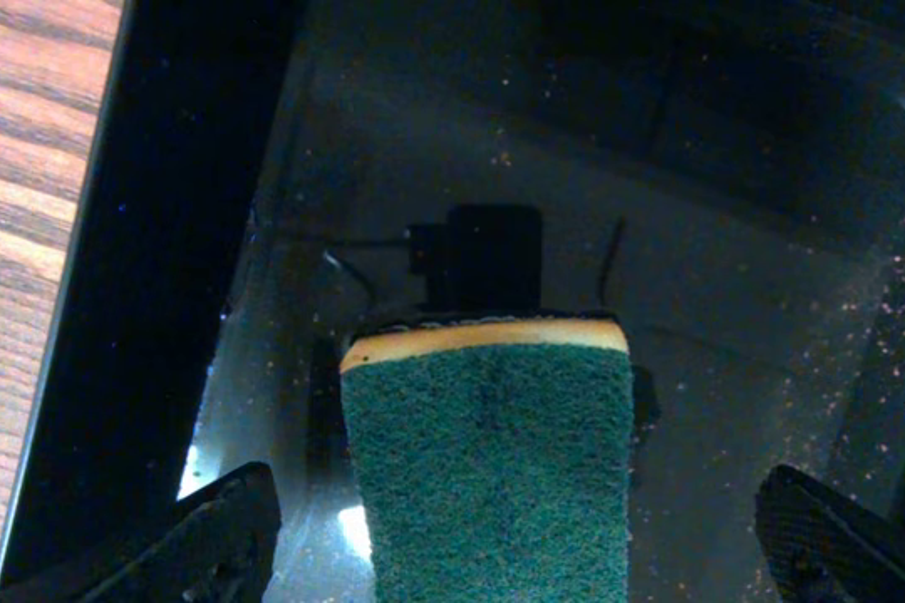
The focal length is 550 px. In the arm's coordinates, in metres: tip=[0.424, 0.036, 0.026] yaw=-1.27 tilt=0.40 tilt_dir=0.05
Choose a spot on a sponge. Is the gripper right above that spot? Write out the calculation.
Sponge: pixel (490, 404)
Going straight down, the gripper lands at: (510, 487)
Error right in the picture ≈ -0.004 m
Error up in the picture ≈ 0.015 m
Picture right, in the arm's axes = (cos(yaw), sin(yaw)) = (cos(-1.27), sin(-1.27)) = (0.296, -0.955)
Picture up, in the arm's axes = (-sin(yaw), cos(yaw)) = (0.955, 0.296)
Move = error right · picture right + error up · picture up = -0.004 · (0.296, -0.955) + 0.015 · (0.955, 0.296) = (0.013, 0.008) m
Target = tip + move = (0.424, 0.036) + (0.013, 0.008) = (0.437, 0.044) m
Distance to move = √(0.013² + 0.008²) = 0.015 m
Lined up (within 0.02 m)? 0.015 < 0.02, so yes
